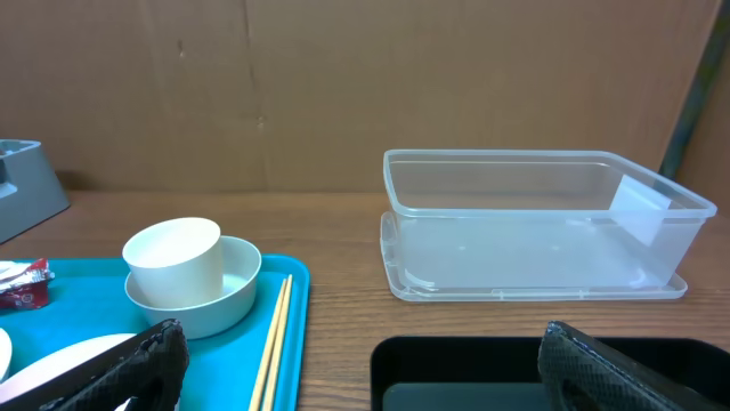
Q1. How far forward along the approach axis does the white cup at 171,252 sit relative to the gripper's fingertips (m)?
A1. 0.194m more.

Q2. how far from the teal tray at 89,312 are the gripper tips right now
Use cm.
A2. Estimated at 38.9cm.

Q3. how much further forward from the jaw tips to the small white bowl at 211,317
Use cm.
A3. The small white bowl at 211,317: 17.9cm.

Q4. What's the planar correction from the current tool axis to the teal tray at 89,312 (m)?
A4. The gripper should go 0.273m to the left and 0.178m down.

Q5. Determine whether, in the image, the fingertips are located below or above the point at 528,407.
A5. In the image, the fingertips are above the point at 528,407.

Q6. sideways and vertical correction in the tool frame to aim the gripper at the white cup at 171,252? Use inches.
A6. You'd move 6.4in to the left and 3.8in down.

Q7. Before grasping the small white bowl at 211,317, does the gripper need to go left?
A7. yes

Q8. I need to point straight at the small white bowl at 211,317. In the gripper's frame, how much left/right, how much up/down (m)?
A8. Move 0.133m to the left and 0.153m down.

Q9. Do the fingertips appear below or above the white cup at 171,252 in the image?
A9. The fingertips appear below the white cup at 171,252 in the image.

